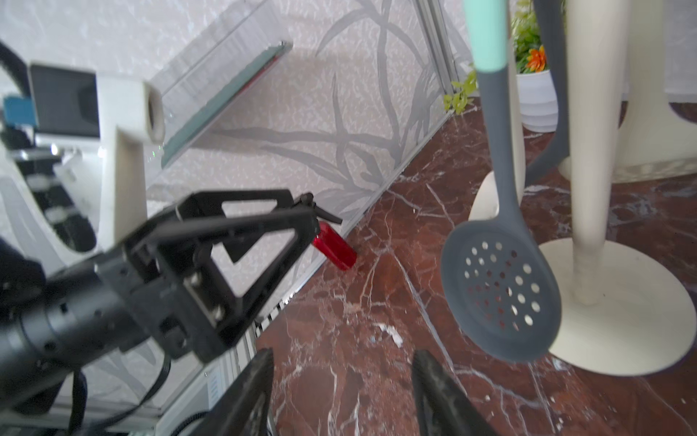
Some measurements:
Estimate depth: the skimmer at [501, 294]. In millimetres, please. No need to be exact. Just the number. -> 182
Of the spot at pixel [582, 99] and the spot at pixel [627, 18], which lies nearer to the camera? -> spot at pixel [627, 18]
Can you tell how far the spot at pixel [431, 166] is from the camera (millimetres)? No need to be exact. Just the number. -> 509
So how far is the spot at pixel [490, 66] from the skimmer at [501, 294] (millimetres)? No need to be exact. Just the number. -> 152
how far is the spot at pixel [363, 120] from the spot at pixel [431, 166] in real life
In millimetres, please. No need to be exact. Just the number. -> 178
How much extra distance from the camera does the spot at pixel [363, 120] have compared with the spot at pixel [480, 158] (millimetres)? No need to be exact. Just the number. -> 99
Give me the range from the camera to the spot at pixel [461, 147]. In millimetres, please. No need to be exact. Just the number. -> 491
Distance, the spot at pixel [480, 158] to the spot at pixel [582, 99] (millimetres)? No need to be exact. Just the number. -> 359
